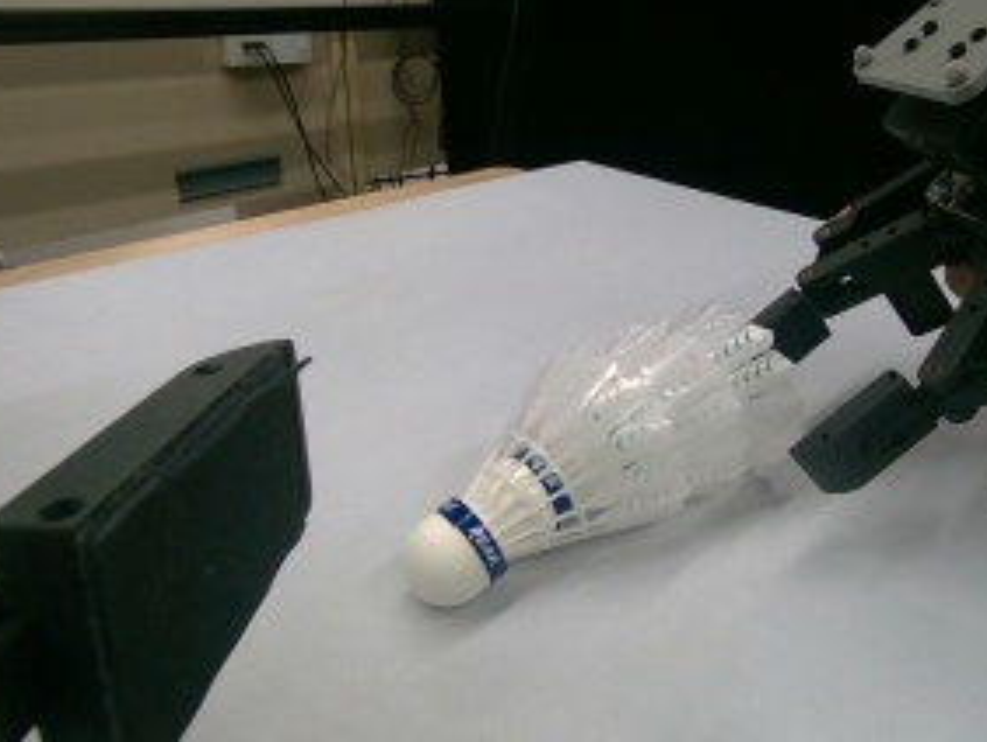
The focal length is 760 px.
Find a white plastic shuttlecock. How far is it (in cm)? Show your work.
Position in the image: (663, 414)
Edges: (429, 514), (785, 359)
Span in pixels = √((785 - 429)² + (514 - 359)²) = 388 px
Physical span ≈ 12.3 cm
Depth = focal length · physical span / span in pixels = 760 · 12.3 / 388 = 24.1 cm
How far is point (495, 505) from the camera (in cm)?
21.4
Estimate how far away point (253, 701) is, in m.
0.18
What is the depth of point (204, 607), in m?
0.07
